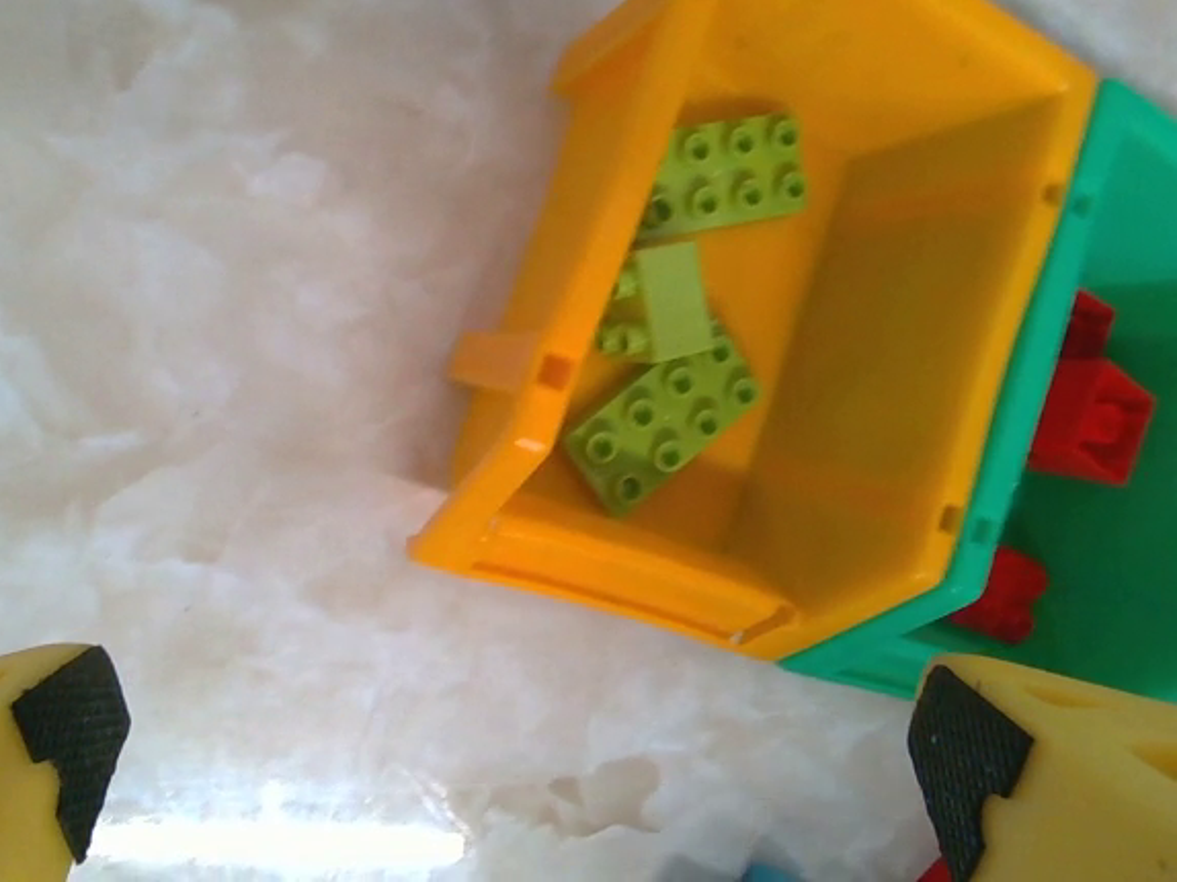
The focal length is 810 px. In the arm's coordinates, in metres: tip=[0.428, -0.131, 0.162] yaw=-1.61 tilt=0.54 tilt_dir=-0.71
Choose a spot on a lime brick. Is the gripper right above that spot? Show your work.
Lime brick: at (733, 173)
Spot straight below the gripper: (333, 494)
Offset right in the image ≈ 0.119 m
Offset up in the image ≈ 0.098 m
Image right, in the arm's axes = (cos(yaw), sin(yaw)) = (cos(-1.61), sin(-1.61)) = (-0.039, -0.999)
Image up, in the arm's axes = (-sin(yaw), cos(yaw)) = (0.999, -0.039)
Move = offset right × image right + offset up × image up = 0.119 × (-0.039, -0.999) + 0.098 × (0.999, -0.039) = (0.093, -0.123) m
Goal = tip + move = (0.428, -0.131) + (0.093, -0.123) = (0.521, -0.254) m
Length of the move = √(0.093² + (-0.123)²) = 0.154 m
Lined up (within 0.02 m)? 0.154 ≥ 0.02, so no
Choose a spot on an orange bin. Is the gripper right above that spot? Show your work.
Orange bin: at (874, 306)
Spot straight below the gripper: (333, 494)
Offset right in the image ≈ 0.155 m
Offset up in the image ≈ 0.056 m
Image right, in the arm's axes = (cos(yaw), sin(yaw)) = (cos(-1.61), sin(-1.61)) = (-0.039, -0.999)
Image up, in the arm's axes = (-sin(yaw), cos(yaw)) = (0.999, -0.039)
Move = offset right × image right + offset up × image up = 0.155 × (-0.039, -0.999) + 0.056 × (0.999, -0.039) = (0.050, -0.157) m
Goal = tip + move = (0.428, -0.131) + (0.050, -0.157) = (0.478, -0.288) m
Length of the move = √(0.050² + (-0.157)²) = 0.165 m
Lined up (within 0.02 m)? 0.165 ≥ 0.02, so no
